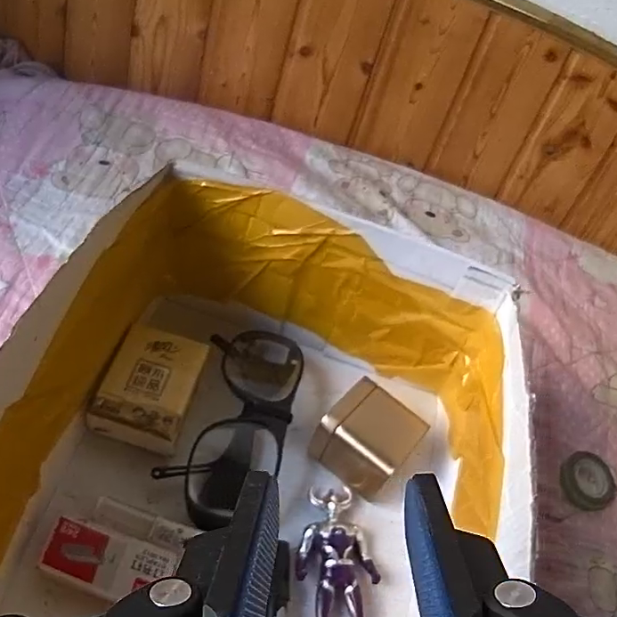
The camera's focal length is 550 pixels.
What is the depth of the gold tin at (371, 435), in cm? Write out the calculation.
Real size ~ 6.0 cm
Endpoints: (337, 478), (400, 401)
Apparent size = sqrt((400 - 337)**2 + (478 - 401)**2) = 99 px
Depth = focal length * real size / apparent size = 550 * 6.0 / 99 = 33.3 cm
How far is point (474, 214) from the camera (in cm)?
56.8
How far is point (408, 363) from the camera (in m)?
0.380
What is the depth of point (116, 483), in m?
0.293
